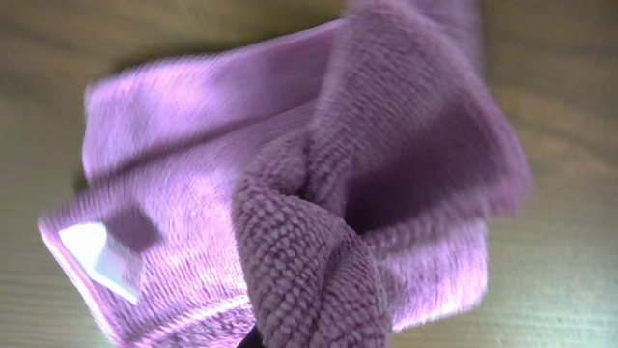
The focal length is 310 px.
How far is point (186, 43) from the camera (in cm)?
12.4
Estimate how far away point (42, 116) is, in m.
0.124
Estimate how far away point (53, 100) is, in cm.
12.3
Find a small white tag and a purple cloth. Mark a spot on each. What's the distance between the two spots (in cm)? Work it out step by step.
Small white tag: pixel (112, 265), depth ≈ 13.3 cm
Purple cloth: pixel (307, 119), depth ≈ 12.7 cm
Offset in the image plane ≈ 10.4 cm
Depth offset = 13.3 − 12.7 = 0.6 cm
Distance = √(offset in the image plane² + depth offset²) = √(10.4² + 0.6²) = 10.4 cm
